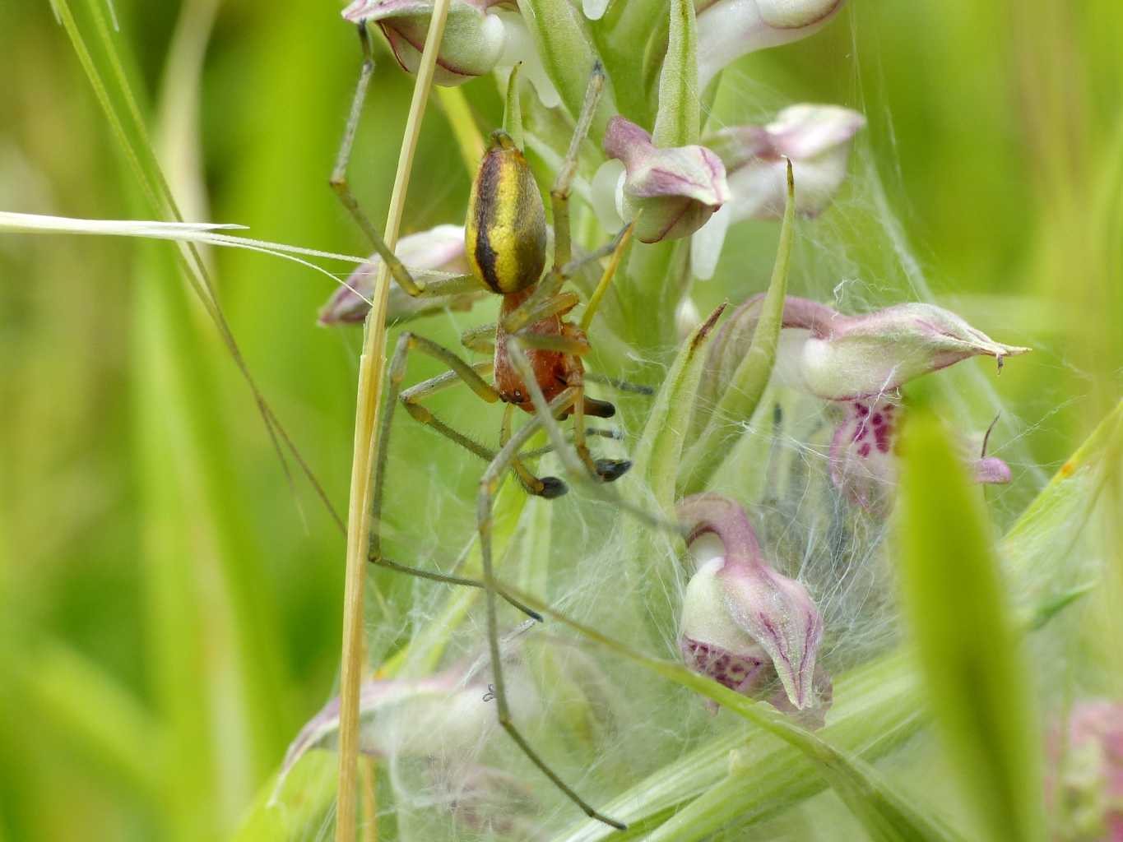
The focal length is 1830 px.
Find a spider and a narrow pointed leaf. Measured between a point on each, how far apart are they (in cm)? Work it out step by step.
Spider: at (516, 350), depth ~ 7.8 cm
Narrow pointed leaf: at (748, 367), depth ~ 7.2 cm
Difference in the image plane ~ 0.9 cm
Depth difference = 7.8 - 7.2 = 0.6 cm
Total distance = sqrt(difference in the image plane**2 + depth difference**2) = sqrt(0.9**2 + 0.6**2) = 1.1 cm
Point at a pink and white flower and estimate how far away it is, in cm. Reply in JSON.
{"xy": [749, 615], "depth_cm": 6.8}
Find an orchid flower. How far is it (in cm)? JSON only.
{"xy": [857, 347], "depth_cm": 7.2}
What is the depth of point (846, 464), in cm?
7.4
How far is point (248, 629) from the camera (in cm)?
9.8
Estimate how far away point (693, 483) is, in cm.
7.5
